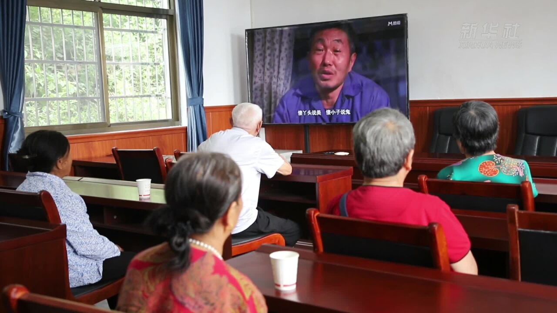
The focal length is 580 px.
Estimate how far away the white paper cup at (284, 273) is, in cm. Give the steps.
Edge pixels: (284, 250), (284, 290)
Physical size ~ 9.3 cm
Size in the image = 290 - 250 = 40 px
Distance from the camera = focal length * physical size / size in the image = 580 * 9.3 / 40 = 134.8 cm
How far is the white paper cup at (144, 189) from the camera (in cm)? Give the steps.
Edge pixels: (143, 178), (143, 198)
Physical size ~ 9.5 cm
Size in the image = 198 - 178 = 20 px
Distance from the camera = focal length * physical size / size in the image = 580 * 9.5 / 20 = 275.5 cm
